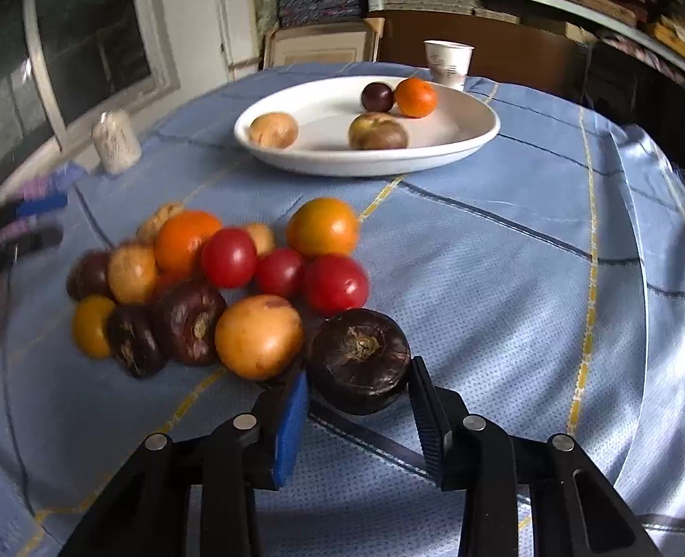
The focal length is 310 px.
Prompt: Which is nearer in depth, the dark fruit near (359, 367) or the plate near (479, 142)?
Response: dark fruit

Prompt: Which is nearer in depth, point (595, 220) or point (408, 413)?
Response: point (408, 413)

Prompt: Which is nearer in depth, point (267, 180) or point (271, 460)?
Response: point (271, 460)

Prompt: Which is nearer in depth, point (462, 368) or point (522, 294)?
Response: point (462, 368)

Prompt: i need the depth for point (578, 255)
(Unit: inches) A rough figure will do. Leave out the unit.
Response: 6

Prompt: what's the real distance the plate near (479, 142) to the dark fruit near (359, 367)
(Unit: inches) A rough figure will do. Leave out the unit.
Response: 7

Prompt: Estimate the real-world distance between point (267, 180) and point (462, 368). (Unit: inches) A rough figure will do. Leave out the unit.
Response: 8

